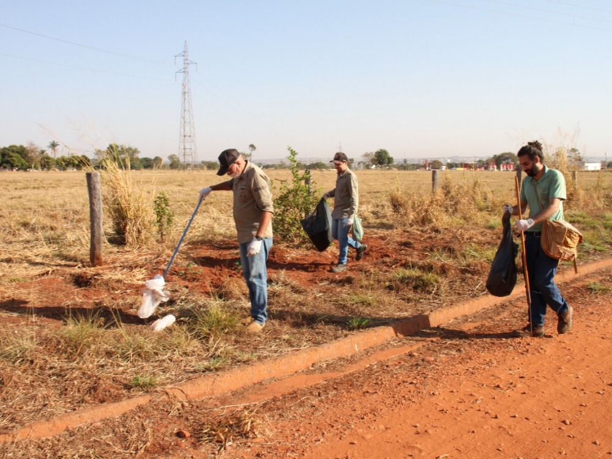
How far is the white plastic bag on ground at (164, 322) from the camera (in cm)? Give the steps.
Edges: (152, 329), (174, 316)
Real span ~ 25.2 cm
Span in the image = sqrt((174 - 152)**2 + (329 - 316)**2) = 26 px
Focal length ~ 550 px
Depth = focal length * real span / span in the image = 550 * 25.2 / 26 = 533.1 cm
